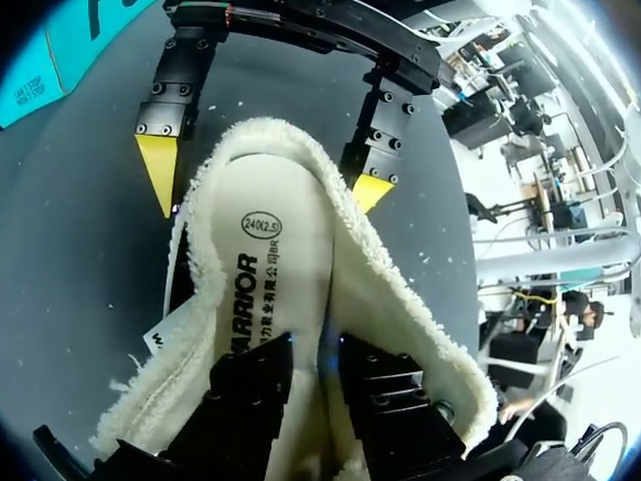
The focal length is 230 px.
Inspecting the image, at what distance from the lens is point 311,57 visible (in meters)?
0.17

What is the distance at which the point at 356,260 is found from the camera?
102mm

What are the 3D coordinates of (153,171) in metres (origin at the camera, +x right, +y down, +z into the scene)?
(-0.071, -0.031, 0.079)

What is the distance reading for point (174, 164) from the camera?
0.08 m

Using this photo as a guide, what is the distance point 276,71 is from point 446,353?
0.21 meters

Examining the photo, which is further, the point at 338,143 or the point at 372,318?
the point at 338,143

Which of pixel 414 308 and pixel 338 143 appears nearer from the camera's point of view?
pixel 414 308

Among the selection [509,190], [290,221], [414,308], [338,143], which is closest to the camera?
[414,308]

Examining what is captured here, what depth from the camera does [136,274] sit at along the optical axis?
92mm

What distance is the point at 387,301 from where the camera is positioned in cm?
9.2

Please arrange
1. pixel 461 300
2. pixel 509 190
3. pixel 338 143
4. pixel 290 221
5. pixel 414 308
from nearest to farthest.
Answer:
pixel 414 308 < pixel 290 221 < pixel 338 143 < pixel 461 300 < pixel 509 190

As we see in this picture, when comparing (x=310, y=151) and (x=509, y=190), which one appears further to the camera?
(x=509, y=190)

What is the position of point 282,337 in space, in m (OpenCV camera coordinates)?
(-0.017, 0.043, 0.097)

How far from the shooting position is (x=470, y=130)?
5.221 feet

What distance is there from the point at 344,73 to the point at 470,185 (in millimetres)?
2044

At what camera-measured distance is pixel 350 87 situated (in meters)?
0.18

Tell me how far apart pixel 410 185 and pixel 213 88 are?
0.17m

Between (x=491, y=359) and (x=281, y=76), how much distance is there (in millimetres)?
2037

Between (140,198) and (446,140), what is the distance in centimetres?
31.0

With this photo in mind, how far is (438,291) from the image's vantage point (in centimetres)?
18.0

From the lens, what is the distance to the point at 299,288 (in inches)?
4.22

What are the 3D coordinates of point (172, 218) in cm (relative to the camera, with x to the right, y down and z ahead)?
(-7.8, -1.2, 10.5)

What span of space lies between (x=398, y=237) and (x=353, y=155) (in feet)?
0.28
